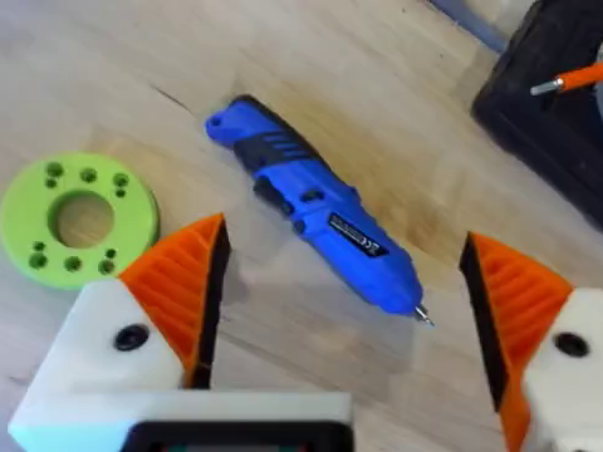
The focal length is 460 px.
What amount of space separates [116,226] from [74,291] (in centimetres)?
5.3

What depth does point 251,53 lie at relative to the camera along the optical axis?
374mm

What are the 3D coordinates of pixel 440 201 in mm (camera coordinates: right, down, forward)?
(124, -22, 400)

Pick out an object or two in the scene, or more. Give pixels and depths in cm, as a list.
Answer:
- lime-green disc (77, 219): 32.3 cm
- blue screwdriver (313, 205): 32.7 cm

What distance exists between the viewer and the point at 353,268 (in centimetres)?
32.9

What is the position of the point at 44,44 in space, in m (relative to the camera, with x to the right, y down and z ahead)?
(-0.177, -0.126, 0.335)

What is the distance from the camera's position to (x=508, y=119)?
0.389m

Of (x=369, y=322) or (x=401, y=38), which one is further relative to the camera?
(x=401, y=38)

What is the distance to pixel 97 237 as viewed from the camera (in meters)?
0.325

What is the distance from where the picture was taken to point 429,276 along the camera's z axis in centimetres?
38.7

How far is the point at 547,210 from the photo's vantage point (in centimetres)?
42.9

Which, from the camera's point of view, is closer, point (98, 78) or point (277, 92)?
point (98, 78)

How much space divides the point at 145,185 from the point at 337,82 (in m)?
0.179

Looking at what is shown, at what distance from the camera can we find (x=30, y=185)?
0.304 m

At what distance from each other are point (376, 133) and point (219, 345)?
214 mm

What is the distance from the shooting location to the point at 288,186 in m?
0.328

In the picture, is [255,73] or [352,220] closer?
[352,220]

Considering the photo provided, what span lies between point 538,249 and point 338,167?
21.1cm
